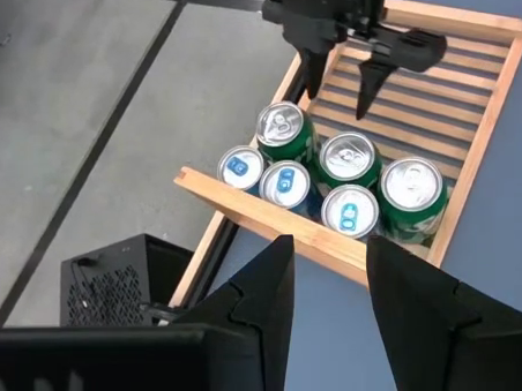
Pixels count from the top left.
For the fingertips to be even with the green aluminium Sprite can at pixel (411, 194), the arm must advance 22.0 centimetres.
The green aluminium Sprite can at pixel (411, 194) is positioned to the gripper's right.
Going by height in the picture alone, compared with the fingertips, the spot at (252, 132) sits higher.
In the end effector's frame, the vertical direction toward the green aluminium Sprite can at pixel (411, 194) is down.
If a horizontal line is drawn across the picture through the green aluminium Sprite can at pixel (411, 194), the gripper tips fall below it.
